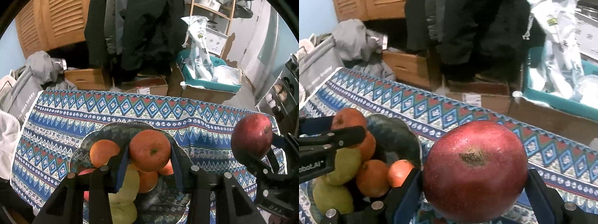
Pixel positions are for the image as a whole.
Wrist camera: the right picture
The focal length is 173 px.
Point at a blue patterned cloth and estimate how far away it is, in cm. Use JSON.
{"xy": [564, 158], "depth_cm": 28.6}
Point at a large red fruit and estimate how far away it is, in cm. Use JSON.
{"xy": [474, 170], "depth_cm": 9.0}
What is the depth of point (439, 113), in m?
0.346
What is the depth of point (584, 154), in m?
0.281
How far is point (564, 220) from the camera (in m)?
0.063
